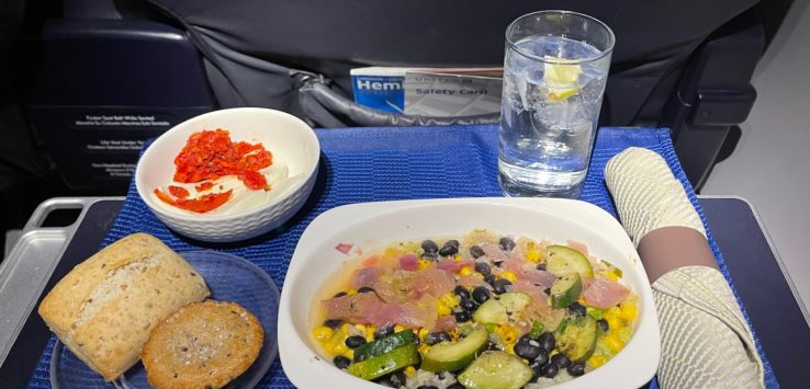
Measured from the camera, the farther of the surface at [335, 45] and the bread roll at [120, 301] is the surface at [335, 45].
Taking depth into account, the small white bowl at [249, 130] and the bread roll at [120, 301] are 16.5 centimeters apart.
The distance between the lens and the drinking glass is 57.1 centimeters.
